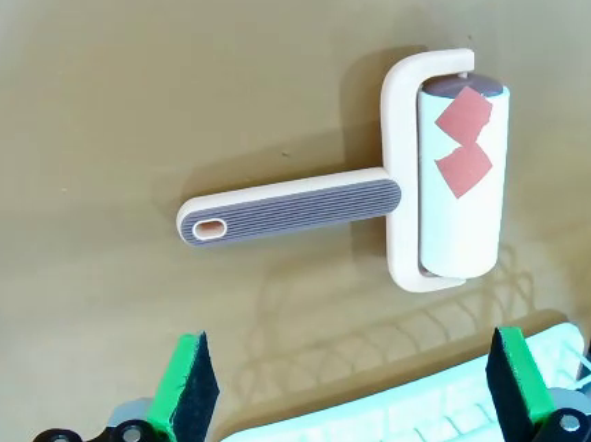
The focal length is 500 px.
Q1. Find the true width of the white roll. Report lengths in centimeters.
A1. 4.3 cm

